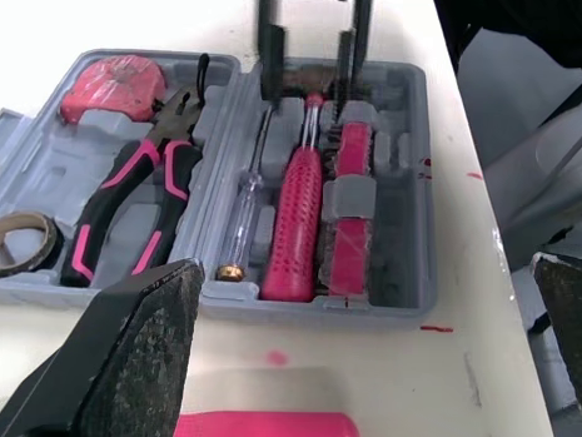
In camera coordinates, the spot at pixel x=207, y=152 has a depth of 27.8 cm.
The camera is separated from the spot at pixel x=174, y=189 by 27.2 cm.
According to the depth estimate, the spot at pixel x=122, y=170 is 28.0 cm from the camera.
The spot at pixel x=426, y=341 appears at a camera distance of 22.6 cm.
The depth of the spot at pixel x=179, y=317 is 9.0 cm.
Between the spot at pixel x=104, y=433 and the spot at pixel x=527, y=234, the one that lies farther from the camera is the spot at pixel x=527, y=234.
